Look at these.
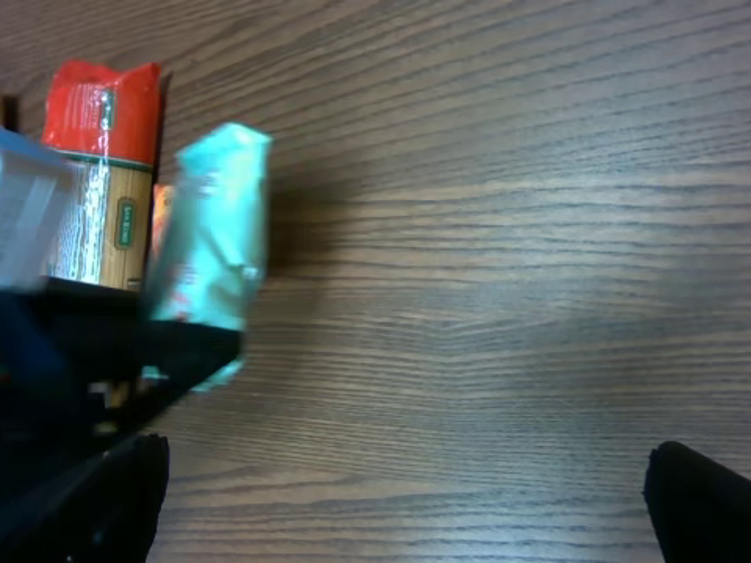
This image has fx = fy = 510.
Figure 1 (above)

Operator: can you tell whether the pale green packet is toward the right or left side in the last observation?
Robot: Left.
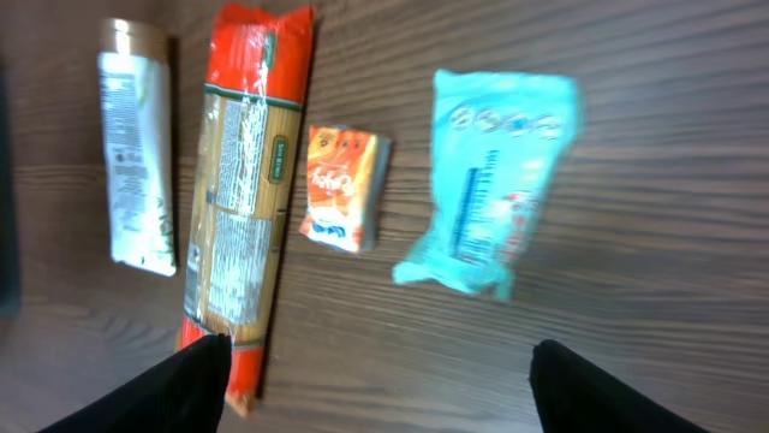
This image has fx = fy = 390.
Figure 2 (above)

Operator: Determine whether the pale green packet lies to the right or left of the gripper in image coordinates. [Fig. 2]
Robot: Right.
